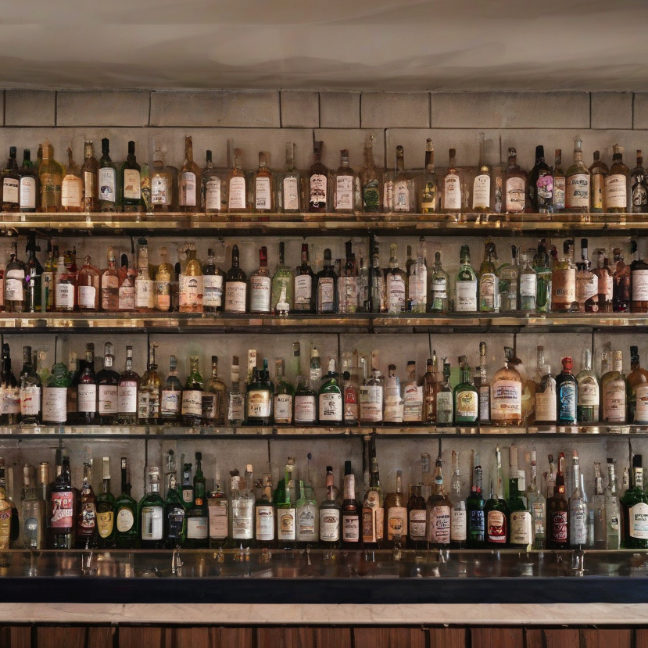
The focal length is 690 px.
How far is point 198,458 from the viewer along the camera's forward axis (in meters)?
3.01

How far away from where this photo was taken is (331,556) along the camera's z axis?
277cm

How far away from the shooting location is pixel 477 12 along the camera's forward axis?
7.75 ft

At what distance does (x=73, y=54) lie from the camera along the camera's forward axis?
2641 millimetres

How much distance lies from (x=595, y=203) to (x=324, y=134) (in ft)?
3.98

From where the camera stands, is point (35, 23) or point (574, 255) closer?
point (35, 23)

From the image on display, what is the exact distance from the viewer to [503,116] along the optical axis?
10.3 feet

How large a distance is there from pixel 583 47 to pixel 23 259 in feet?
8.15

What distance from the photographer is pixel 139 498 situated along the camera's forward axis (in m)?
3.03

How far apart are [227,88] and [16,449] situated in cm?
185

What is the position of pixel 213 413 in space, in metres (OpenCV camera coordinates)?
(-0.46, 0.38, 2.89)

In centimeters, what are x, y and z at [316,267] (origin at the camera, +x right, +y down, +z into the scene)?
(-4, -25, 302)

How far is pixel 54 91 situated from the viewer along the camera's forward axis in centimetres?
306

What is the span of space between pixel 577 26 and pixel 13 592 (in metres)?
2.86

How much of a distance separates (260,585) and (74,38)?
211 centimetres

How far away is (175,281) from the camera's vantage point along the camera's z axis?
3.00m

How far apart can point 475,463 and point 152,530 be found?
1.39 m

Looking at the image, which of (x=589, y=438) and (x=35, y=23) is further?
(x=589, y=438)

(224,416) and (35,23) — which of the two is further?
(224,416)

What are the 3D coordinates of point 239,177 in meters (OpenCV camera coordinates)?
(-0.35, -0.61, 2.86)

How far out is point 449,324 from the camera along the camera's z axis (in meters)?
2.84
